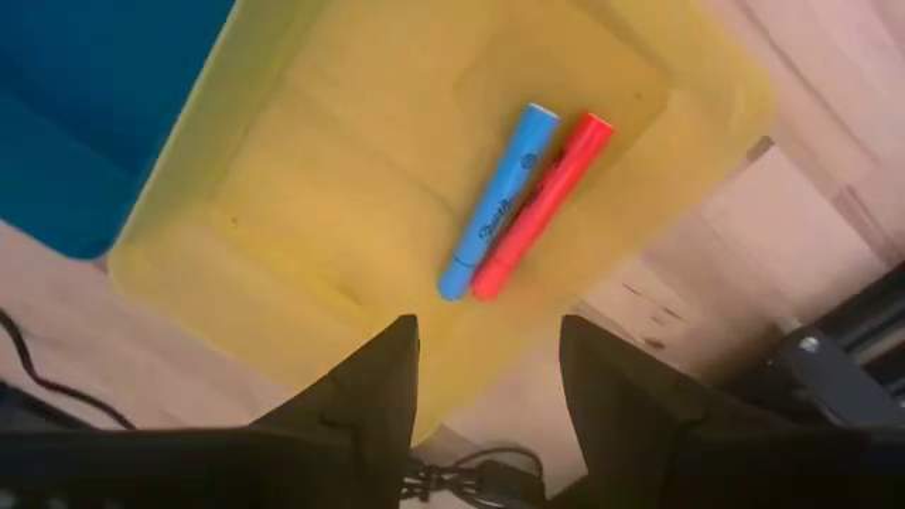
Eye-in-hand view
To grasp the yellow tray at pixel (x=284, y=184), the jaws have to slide left.
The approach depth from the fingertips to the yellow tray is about 16.7 cm.
